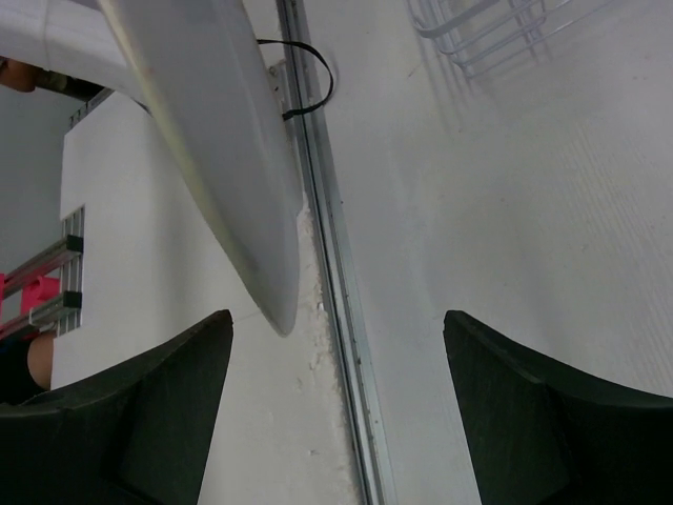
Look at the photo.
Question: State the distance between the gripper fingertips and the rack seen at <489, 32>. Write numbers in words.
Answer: Thirty-nine centimetres

